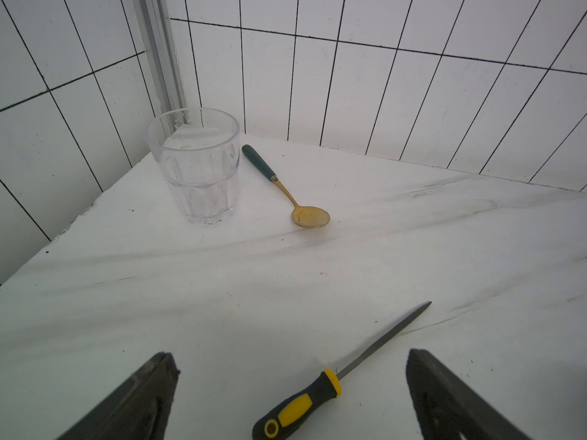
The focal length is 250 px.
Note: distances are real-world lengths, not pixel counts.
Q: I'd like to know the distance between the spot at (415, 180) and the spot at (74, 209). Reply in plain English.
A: Taking depth into account, the spot at (415, 180) and the spot at (74, 209) are 44.2 centimeters apart.
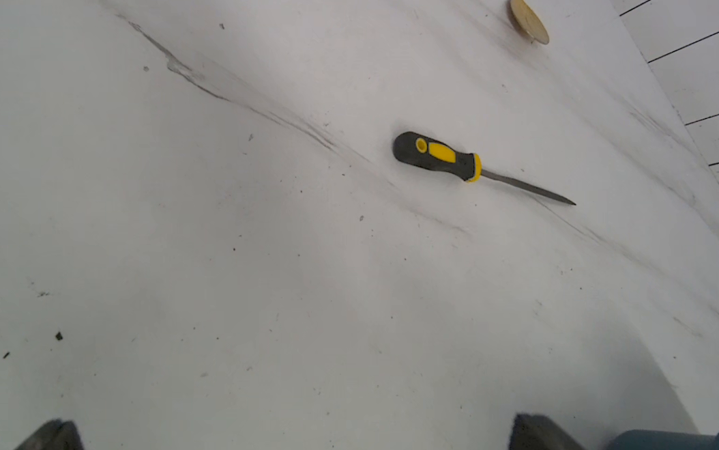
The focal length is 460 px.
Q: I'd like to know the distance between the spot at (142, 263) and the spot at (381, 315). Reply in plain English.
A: Taking depth into account, the spot at (142, 263) and the spot at (381, 315) are 12.2 centimeters apart.
